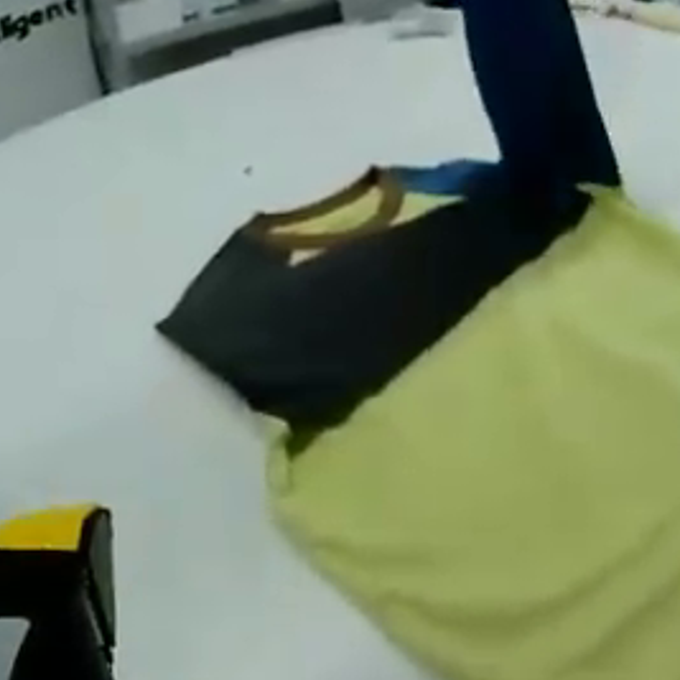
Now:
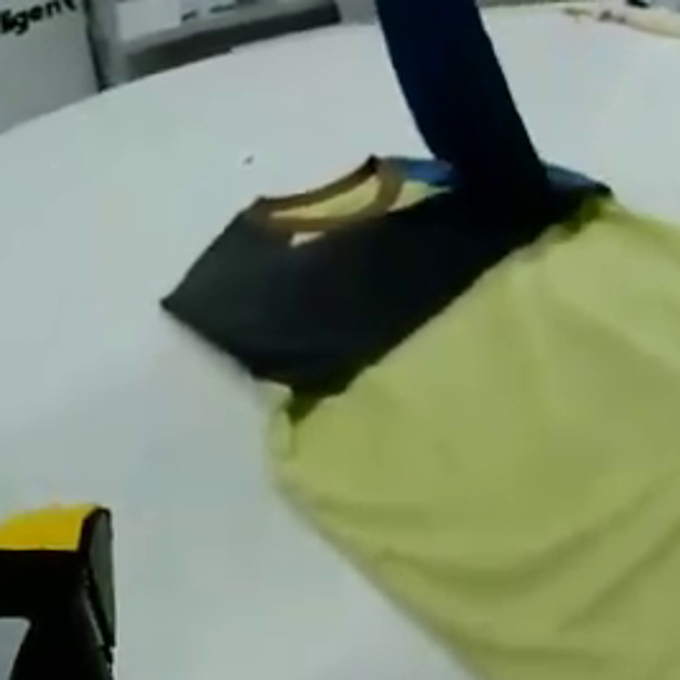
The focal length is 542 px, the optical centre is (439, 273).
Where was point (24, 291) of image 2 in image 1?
[21, 313]
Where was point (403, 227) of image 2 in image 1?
[405, 243]
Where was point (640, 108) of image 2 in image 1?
[648, 108]
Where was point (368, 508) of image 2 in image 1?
[369, 547]
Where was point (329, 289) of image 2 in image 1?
[329, 311]
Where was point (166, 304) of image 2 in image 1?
[162, 328]
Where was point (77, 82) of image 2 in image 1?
[79, 87]
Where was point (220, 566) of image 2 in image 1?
[220, 606]
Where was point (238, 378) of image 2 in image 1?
[236, 409]
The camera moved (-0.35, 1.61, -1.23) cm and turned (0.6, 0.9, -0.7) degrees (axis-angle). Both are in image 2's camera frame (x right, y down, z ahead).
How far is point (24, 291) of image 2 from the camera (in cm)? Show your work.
Match in image 1: (21, 313)
Lens distortion: too large to triangulate
Depth by eye ≈ 34.6 cm
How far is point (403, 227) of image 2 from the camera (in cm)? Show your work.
Match in image 1: (405, 243)
Lens distortion: small
With the camera's turn undone = (405, 243) rotated by (-0.6, -0.9, 0.7) degrees = (397, 248)
Shift in y = 248 − 227 = 21 px
Pixels from centre = 248 − 273 = -25 px
Depth = (focal length × move down − pixels from centre × move ahead) / shift = (542 × 1.61 − (-25) × (-1.23)) / 21 = (872.62 − 30.75) / 21 = 841.87 / 21 = 40.1 cm
